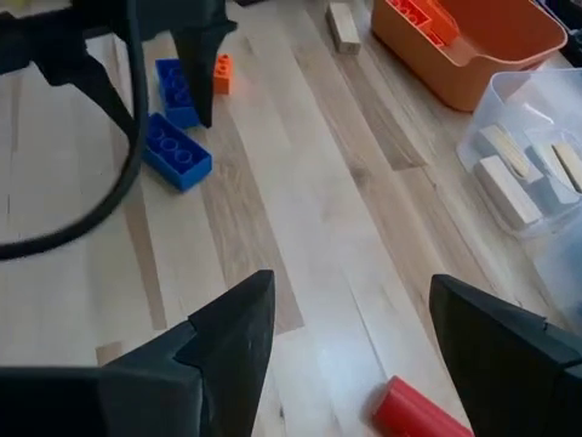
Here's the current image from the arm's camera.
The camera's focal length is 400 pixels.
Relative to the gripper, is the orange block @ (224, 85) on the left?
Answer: yep
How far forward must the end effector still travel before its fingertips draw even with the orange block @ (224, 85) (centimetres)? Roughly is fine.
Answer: 30 centimetres.
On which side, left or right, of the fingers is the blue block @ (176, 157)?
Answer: That's left.
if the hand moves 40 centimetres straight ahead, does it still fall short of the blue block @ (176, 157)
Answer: nope
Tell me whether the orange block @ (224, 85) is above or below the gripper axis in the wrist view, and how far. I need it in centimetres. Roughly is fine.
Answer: Move 4 centimetres up.
